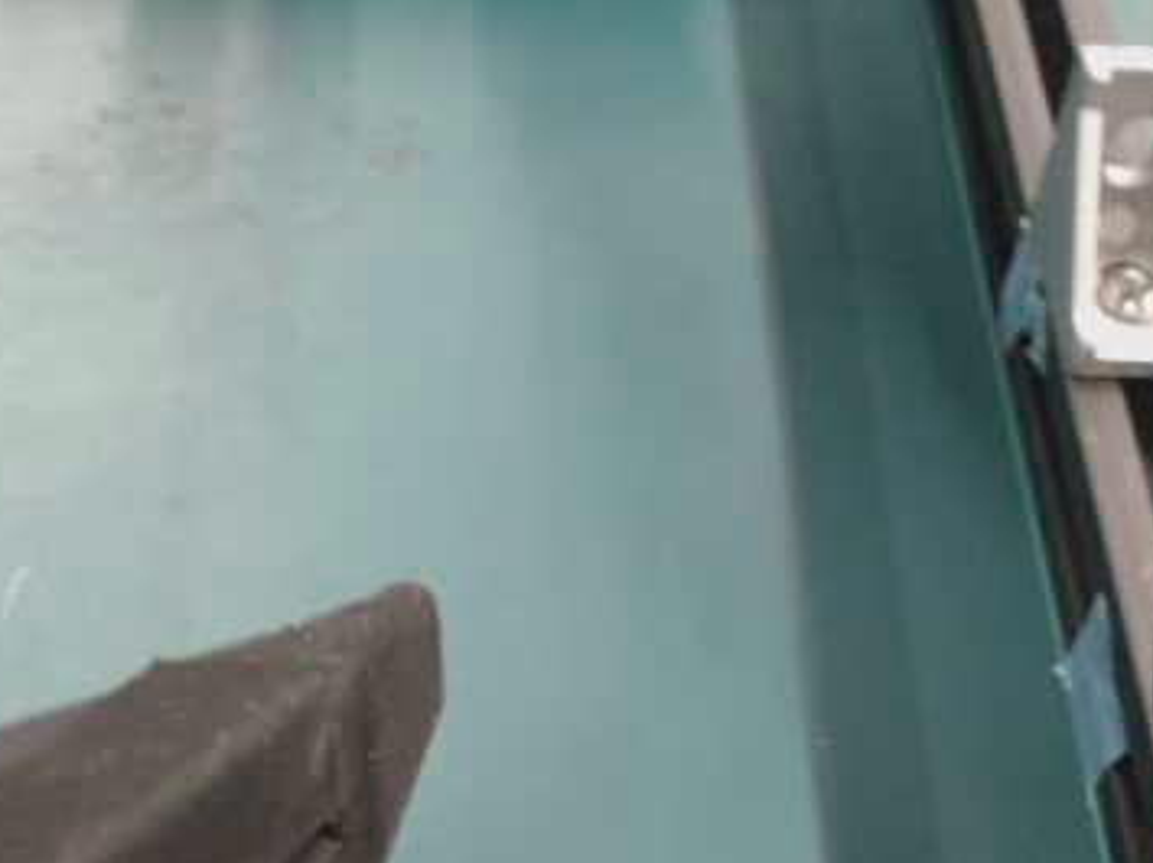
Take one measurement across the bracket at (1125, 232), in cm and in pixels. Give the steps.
True span ≈ 3.8 cm
Edge pixels: (1120, 377), (1133, 48)
Span in pixels = √((1133 − 1120)² + (377 − 48)²) = 329 px
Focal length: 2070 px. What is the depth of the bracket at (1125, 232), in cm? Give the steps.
Distance from the camera = focal length × true span / span in pixels = 2070 × 3.8 / 329 = 23.9 cm
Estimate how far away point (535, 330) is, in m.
0.291
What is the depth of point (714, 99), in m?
0.331
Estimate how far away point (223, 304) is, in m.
0.287
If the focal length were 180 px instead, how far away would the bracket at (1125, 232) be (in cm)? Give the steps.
Distance from the camera = focal length × true span / span in pixels = 180 × 3.8 / 329 = 2.1 cm
